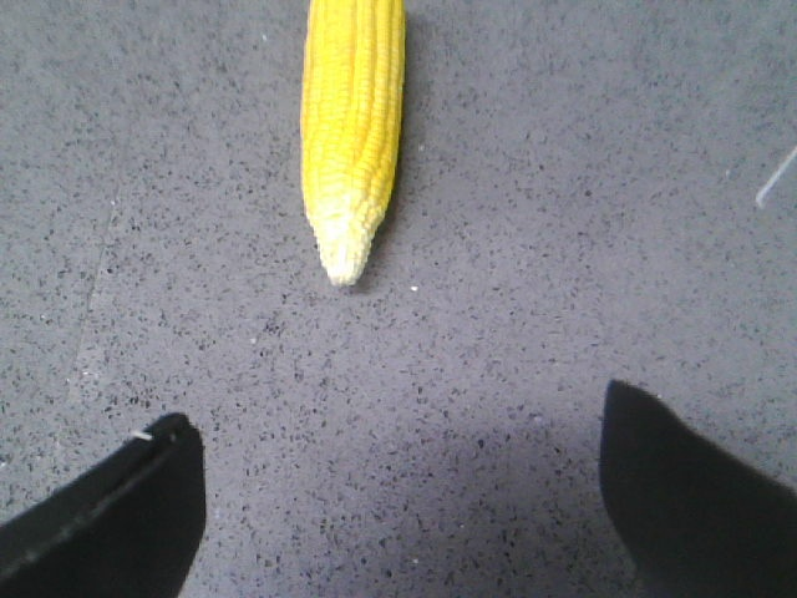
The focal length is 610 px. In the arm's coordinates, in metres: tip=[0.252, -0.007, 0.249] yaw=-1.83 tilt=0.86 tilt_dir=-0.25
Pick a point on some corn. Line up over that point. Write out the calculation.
Corn: at (353, 86)
Spot straight below the gripper: (418, 538)
Gap right in the image ≈ -0.022 m
Gap up in the image ≈ 0.189 m
Image right, in the arm's axes = (cos(yaw), sin(yaw)) = (cos(-1.83), sin(-1.83)) = (-0.256, -0.967)
Image up, in the arm's axes = (-sin(yaw), cos(yaw)) = (0.967, -0.256)
Move = gap right × image right + gap up × image up = -0.022 × (-0.256, -0.967) + 0.189 × (0.967, -0.256) = (0.188, -0.027) m
Target = tip + move = (0.252, -0.007) + (0.188, -0.027) = (0.440, -0.034) m
Length of the move = √(0.188² + (-0.027)²) = 0.190 m
Lined up already (within 0.02 m)? 0.190 ≥ 0.02, so no
